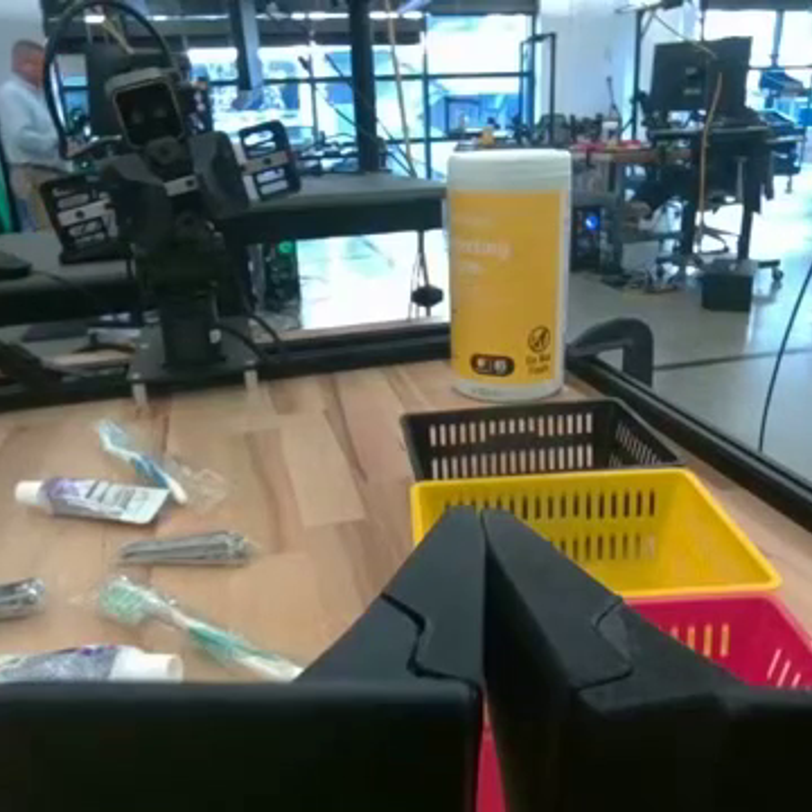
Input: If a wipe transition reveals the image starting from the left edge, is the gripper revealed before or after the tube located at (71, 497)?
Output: after
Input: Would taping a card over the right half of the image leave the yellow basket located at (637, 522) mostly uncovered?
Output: no
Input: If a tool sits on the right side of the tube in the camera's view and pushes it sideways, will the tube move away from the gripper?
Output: yes
